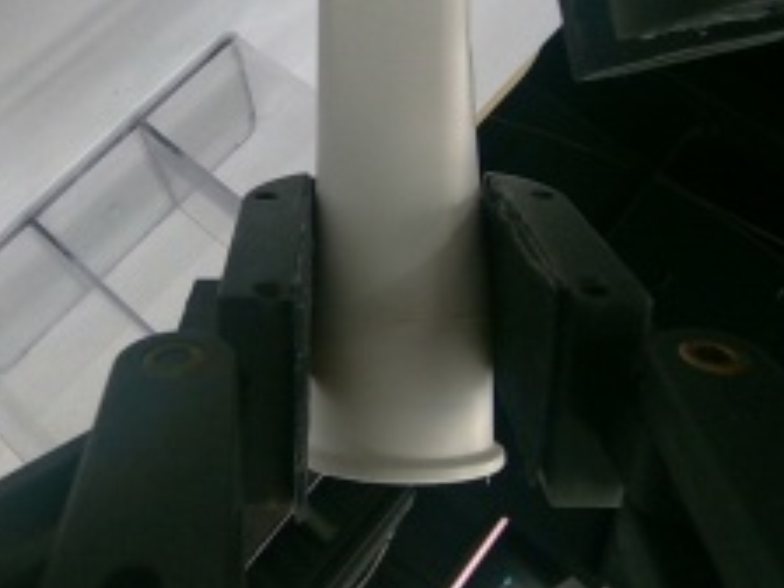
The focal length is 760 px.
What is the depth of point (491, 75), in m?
0.51
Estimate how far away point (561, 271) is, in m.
0.07
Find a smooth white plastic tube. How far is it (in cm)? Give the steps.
Position in the image: (393, 127)
Opposite edges: (320, 131), (474, 131)
Span in pixels = 474 - 320 = 154 px
True span ≈ 1.8 cm
Distance = focal length · true span / span in pixels = 760 · 1.8 / 154 = 8.9 cm
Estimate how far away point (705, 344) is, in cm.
6.2
